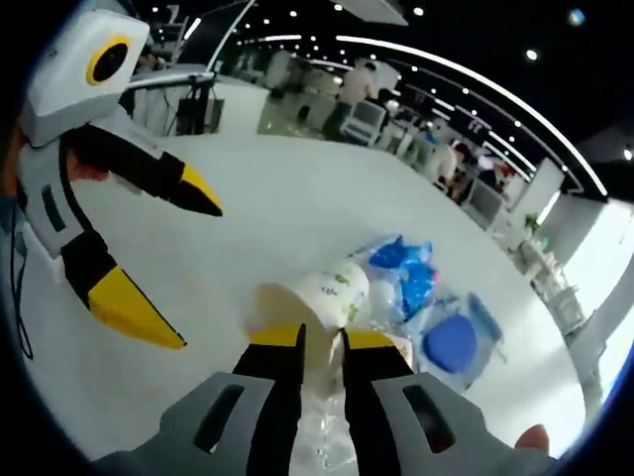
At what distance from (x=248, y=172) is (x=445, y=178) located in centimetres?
219.8

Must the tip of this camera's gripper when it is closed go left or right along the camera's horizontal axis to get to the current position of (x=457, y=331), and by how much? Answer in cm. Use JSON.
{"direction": "right", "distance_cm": 16.4}

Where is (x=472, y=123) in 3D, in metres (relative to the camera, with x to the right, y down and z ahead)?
(2.039, -1.488, 2.012)

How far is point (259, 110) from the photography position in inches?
63.38

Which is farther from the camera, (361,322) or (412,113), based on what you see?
(412,113)

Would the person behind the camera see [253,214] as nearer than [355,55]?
Yes

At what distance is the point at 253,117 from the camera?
5.320 feet

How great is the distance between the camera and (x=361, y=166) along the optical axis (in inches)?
22.73

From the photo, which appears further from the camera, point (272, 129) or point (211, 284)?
point (272, 129)

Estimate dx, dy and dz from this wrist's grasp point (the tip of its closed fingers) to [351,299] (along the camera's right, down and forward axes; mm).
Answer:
(10, -9, 14)

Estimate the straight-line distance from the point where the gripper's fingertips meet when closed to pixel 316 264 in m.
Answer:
0.111

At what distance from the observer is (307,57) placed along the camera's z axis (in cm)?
383.4

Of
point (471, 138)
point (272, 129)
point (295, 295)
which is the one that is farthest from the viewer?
point (272, 129)

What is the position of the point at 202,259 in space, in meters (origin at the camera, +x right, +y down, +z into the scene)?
(-0.117, 0.025, 0.182)

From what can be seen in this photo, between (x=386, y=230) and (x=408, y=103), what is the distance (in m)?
3.290

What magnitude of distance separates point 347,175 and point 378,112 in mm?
2265

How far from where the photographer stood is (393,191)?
51.7 centimetres

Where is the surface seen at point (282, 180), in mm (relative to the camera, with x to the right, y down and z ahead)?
(-66, -90, 350)

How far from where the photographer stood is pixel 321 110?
403.4 cm

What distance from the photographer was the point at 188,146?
1.103ft

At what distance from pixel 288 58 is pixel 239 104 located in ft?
12.344

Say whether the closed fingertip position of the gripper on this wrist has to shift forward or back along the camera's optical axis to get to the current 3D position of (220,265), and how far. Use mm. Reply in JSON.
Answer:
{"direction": "forward", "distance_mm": 59}

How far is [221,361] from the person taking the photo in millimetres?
123

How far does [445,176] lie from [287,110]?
13.049 feet

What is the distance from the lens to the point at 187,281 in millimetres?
159

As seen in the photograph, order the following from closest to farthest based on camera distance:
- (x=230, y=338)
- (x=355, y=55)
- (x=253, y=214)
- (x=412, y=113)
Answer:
(x=230, y=338) → (x=253, y=214) → (x=412, y=113) → (x=355, y=55)

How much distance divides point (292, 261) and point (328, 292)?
0.101 m
